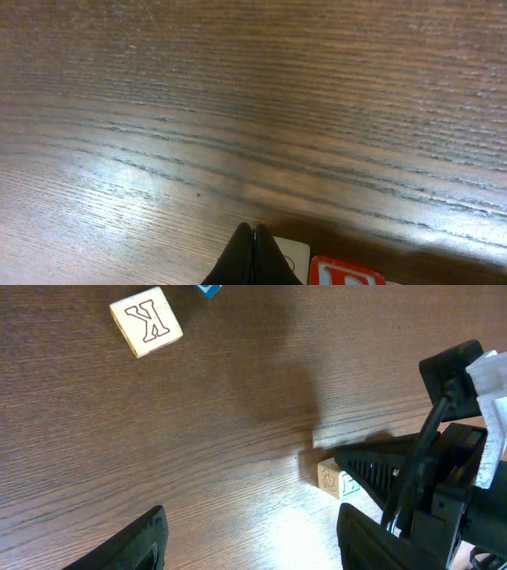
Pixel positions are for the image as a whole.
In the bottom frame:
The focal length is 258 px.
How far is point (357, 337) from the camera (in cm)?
26.4
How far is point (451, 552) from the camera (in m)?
0.150
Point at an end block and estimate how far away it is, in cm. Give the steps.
Pixel: (333, 477)
Edges: (318, 463), (346, 494)
Size in pixels = √((346 - 318)² + (494 - 463)²) = 42 px
Physical size ≈ 3.9 cm
Depth = focal length · physical size / size in pixels = 258 · 3.9 / 42 = 24.0 cm
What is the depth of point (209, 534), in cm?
22.4
